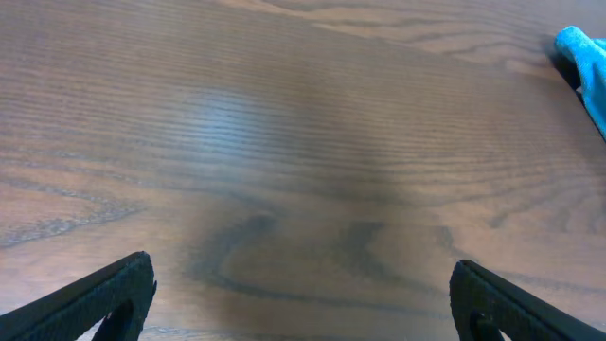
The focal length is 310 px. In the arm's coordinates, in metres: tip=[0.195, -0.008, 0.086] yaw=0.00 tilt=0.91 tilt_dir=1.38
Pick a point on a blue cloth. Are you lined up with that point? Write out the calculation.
Blue cloth: pixel (581, 48)
Spot straight below the gripper: (259, 299)
Gap right in the picture ≈ 0.325 m
Gap up in the picture ≈ 0.255 m
Picture right, in the arm's axes = (cos(yaw), sin(yaw)) = (cos(0.00), sin(0.00)) = (1.000, 0.000)
Picture up, in the arm's axes = (-sin(yaw), cos(yaw)) = (0.000, 1.000)
Move = gap right * picture right + gap up * picture up = 0.325 * (1.000, 0.000) + 0.255 * (0.000, 1.000) = (0.325, 0.255) m
Target = tip + move = (0.195, -0.008) + (0.325, 0.255) = (0.520, 0.247) m
Distance to move = sqrt(0.325^2 + 0.255^2) = 0.413 m
Lined up (within 0.02 m)? 0.413 >= 0.02, so no
